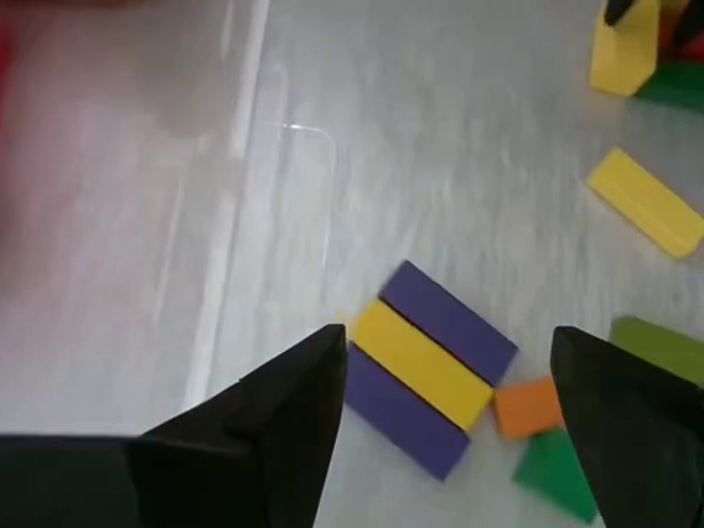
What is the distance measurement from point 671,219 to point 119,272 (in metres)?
0.306

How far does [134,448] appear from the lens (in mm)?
40

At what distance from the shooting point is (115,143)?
0.909 ft

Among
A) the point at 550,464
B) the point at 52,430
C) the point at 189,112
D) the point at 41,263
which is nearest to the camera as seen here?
the point at 550,464

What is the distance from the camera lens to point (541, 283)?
0.856ft

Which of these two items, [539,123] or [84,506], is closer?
[84,506]

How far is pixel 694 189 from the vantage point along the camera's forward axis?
282mm

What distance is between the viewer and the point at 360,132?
0.285 meters

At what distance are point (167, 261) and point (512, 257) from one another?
0.188 meters

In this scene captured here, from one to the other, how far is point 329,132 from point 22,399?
206mm

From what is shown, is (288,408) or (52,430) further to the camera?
(52,430)

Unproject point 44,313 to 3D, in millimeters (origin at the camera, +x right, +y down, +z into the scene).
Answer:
(-152, 25, 249)

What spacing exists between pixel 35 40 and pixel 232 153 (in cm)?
13.5

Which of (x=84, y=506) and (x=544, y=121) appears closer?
(x=84, y=506)

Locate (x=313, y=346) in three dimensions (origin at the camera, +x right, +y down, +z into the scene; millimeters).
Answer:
(-7, 16, 94)

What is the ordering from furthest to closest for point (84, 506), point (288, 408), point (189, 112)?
point (189, 112) → point (288, 408) → point (84, 506)

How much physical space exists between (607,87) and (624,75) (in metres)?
0.014

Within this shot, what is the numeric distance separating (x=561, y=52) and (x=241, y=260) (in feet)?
0.817

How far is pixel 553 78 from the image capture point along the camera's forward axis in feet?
0.991

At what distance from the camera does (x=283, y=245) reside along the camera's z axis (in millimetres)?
263

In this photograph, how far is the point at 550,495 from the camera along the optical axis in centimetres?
20.3

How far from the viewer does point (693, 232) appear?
10.15 inches

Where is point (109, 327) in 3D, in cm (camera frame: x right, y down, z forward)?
(-12.1, 3.2, 24.7)
